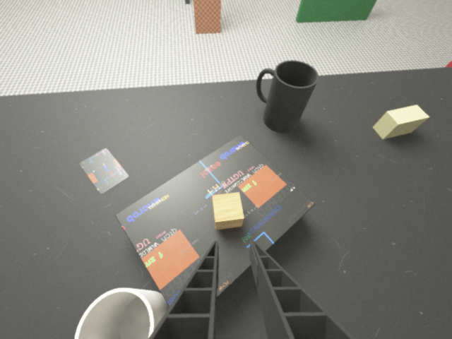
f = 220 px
Operator: fingertips—the card distance? Give it in centimetres. A rough figure will do.
Robot: About 34 centimeters.
Operator: To line the hand up with the mug at pixel (286, 96), how far left or right, and how far up or down? Give it in centimetres. A rough figure will do.
Robot: Right: 10 centimeters / up: 16 centimeters.
Operator: Check the distance from my fingertips to the cube at pixel (227, 210). Give it in centimetres. A rough figure will do.
Robot: About 12 centimeters.
Operator: fingertips to the box at pixel (188, 217) under 9.9 centimeters? Yes or no?
Robot: No.
Operator: Is the mug at pixel (123, 315) on the gripper's right or left side?
Robot: Left.
Operator: Give the horizontal offset in the image from the fingertips to the point at (74, 313). Give it in centimetres. A rough figure will do.
Robot: Left: 20 centimeters.
Operator: Is the point at (203, 210) leftward or rightward of the gripper?
Robot: Left.
Operator: Could you work out how far sideways the hand has to go to line up with the point at (287, 63)? Give it in centimetres. A rough figure will do.
Robot: Right: 11 centimeters.
